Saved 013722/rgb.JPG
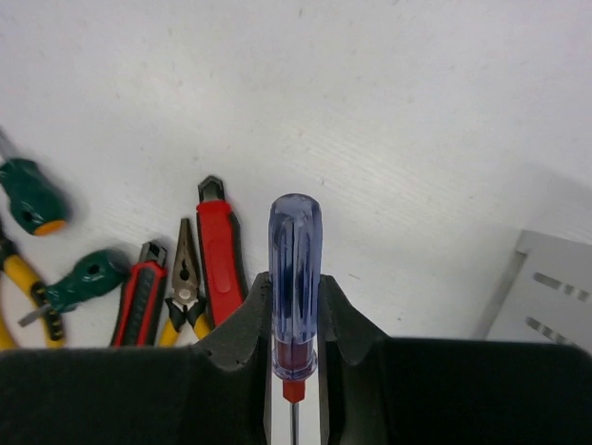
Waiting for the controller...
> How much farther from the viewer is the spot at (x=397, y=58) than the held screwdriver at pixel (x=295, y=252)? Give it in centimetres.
15.9
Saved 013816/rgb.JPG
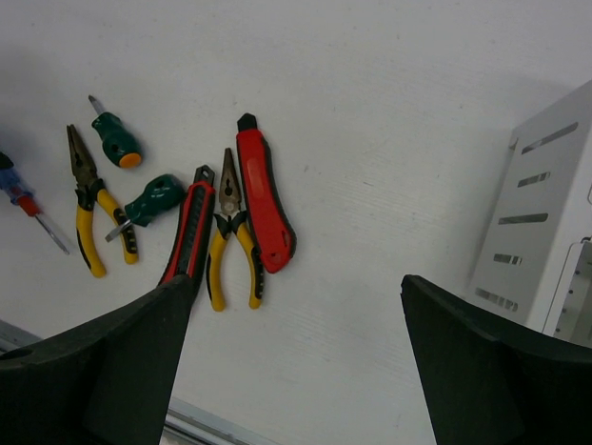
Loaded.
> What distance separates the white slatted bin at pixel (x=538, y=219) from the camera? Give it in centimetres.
24.6
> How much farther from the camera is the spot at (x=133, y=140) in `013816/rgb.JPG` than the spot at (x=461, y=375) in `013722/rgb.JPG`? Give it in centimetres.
34.5
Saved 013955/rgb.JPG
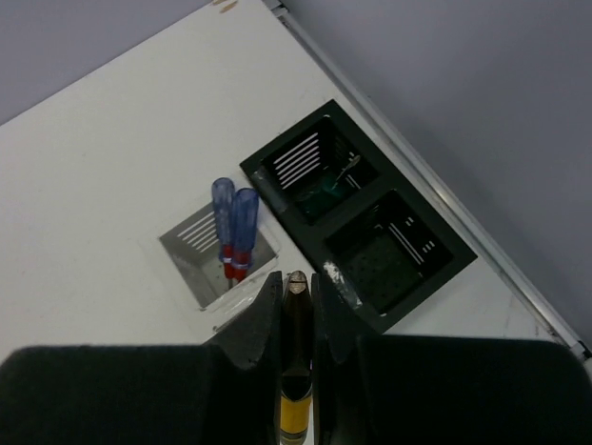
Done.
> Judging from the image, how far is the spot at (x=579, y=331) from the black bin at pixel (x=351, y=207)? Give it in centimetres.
30.4
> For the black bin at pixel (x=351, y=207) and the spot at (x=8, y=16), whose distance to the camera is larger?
spot at (x=8, y=16)
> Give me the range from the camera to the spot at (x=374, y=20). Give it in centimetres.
42.7
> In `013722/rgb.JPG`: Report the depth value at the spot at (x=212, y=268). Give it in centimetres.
29.0
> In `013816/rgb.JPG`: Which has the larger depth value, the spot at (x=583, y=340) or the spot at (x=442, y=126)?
spot at (x=442, y=126)
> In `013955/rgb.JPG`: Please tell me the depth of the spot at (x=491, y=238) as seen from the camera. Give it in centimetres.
44.3
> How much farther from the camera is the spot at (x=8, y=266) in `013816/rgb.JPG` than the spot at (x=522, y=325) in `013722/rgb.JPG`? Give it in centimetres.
15.2
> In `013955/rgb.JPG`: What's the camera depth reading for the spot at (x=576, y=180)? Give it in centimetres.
31.2
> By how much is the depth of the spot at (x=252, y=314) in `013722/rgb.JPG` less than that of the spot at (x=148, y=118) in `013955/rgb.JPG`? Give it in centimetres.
40.7
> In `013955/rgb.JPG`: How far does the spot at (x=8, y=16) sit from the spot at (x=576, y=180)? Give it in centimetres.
61.7
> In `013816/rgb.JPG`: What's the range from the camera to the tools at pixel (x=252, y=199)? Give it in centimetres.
35.9
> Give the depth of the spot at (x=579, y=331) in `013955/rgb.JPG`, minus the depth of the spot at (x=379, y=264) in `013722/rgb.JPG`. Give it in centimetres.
8.8
